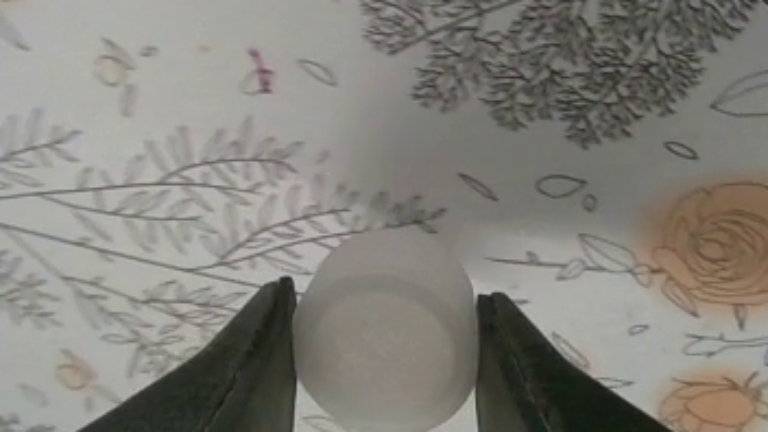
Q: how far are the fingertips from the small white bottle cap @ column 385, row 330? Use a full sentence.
The small white bottle cap @ column 385, row 330 sits 1.3cm from the gripper's fingertips.
